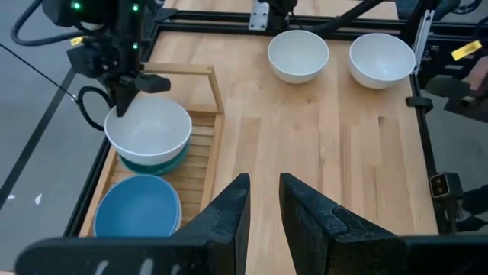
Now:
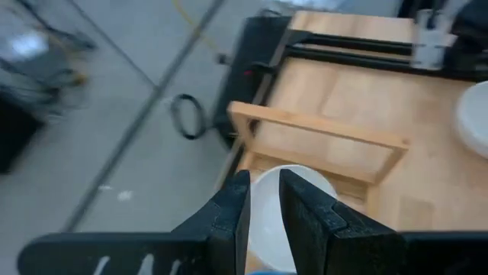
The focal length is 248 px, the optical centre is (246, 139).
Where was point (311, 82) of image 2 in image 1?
[179, 48]
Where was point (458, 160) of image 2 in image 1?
[277, 88]
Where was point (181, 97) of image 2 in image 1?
[84, 90]
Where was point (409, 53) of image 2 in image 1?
[248, 20]
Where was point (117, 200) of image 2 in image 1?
[26, 205]
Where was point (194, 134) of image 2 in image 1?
hidden
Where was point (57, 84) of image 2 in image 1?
out of view
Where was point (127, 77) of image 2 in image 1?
[20, 77]
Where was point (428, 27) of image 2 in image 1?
[259, 1]
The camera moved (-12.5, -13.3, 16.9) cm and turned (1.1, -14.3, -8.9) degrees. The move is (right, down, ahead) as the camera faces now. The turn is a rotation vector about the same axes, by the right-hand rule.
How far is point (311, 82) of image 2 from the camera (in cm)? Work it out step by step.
Match in image 1: (179, 48)
Lens distortion: small
With the camera's turn undone = (179, 48) rotated by (-1.1, 14.3, 8.9) degrees = (256, 52)
Disparity in x = 256 - 311 = -55 px
Pixels from centre = 256 - 246 = 10 px
Depth = (focal length * move right - pixels from centre * move ahead) / disparity = (248 * (-12.5) - 10 * 16.9) / (-55) = (-3100 - 169) / (-55) = -3269 / (-55) = 59.4 cm
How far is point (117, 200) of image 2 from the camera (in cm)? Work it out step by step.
Match in image 1: (26, 205)
Lens distortion: small
With the camera's turn undone = (26, 205) rotated by (-1.1, 14.3, 8.9) degrees = (111, 174)
Disparity in y = 174 - 200 = -26 px
Pixels from centre = 174 - 139 = 35 px
Depth = (focal length * move down - pixels from centre * move ahead) / disparity = (248 * (-13.3) - 35 * 16.9) / (-26) = (-3298.4 - 591.5) / (-26) = -3889.9 / (-26) = 149.6 cm
